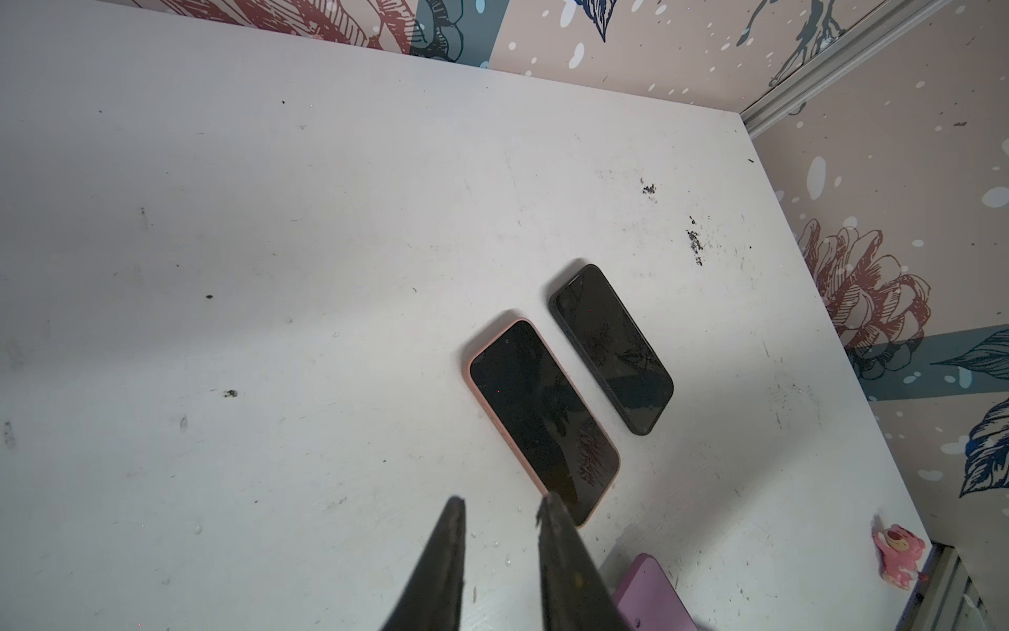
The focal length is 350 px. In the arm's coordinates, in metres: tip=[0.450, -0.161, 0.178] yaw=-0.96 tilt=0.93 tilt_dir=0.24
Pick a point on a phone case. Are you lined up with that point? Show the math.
Phone case: pixel (510, 325)
Going straight down, the gripper lands at: (388, 482)
Offset right in the picture ≈ 0.082 m
Offset up in the picture ≈ 0.109 m
Picture right, in the arm's axes = (cos(yaw), sin(yaw)) = (cos(-0.96), sin(-0.96)) = (0.574, -0.819)
Picture up, in the arm's axes = (-sin(yaw), cos(yaw)) = (0.819, 0.574)
Move = offset right * picture right + offset up * picture up = 0.082 * (0.574, -0.819) + 0.109 * (0.819, 0.574) = (0.136, -0.005) m
Target = tip + move = (0.450, -0.161) + (0.136, -0.005) = (0.586, -0.166) m
Distance to move = sqrt(0.136^2 + (-0.005)^2) = 0.136 m
Lined up (within 0.02 m)? 0.136 >= 0.02, so no
